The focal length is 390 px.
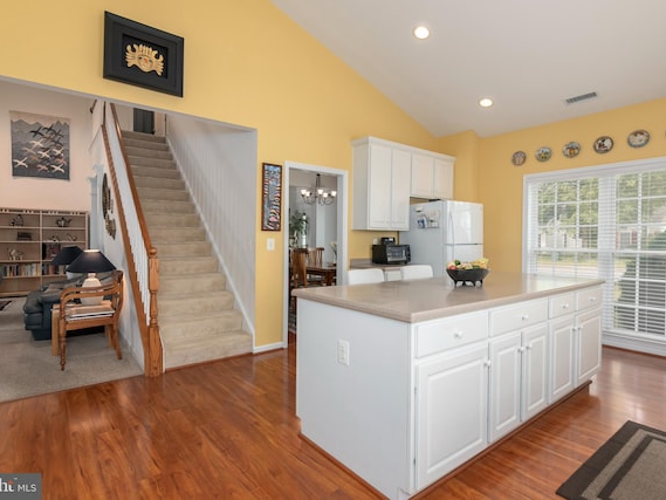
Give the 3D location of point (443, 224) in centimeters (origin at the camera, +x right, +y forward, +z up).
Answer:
(143, 510, 33)

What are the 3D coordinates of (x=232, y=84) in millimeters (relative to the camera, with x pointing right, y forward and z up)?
(-1010, 3952, 1658)

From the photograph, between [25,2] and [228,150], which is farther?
[228,150]

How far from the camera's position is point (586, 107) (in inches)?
182

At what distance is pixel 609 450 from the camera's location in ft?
7.69

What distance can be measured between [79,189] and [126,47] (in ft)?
19.9

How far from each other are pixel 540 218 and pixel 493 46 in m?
2.40

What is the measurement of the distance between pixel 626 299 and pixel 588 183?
4.76ft

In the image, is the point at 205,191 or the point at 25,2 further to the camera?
the point at 205,191

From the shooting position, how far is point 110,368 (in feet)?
12.1

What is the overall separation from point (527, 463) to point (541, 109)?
4.22 m

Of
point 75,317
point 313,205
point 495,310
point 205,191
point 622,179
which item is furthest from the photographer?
point 313,205

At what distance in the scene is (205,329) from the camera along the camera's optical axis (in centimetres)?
418

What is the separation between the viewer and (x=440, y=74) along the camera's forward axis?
15.1 feet

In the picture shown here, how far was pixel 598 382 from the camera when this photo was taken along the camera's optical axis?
351 cm

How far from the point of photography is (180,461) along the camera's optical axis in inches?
86.2

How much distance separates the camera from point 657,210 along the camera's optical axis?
171 inches

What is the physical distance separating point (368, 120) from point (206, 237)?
270 cm

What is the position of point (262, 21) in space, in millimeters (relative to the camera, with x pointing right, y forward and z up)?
(-748, 4195, 2435)

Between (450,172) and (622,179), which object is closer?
(622,179)

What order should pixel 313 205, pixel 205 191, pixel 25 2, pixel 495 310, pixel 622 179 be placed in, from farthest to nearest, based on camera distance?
pixel 313 205
pixel 205 191
pixel 622 179
pixel 25 2
pixel 495 310

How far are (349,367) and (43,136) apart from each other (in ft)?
28.4

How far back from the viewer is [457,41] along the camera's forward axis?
403 cm
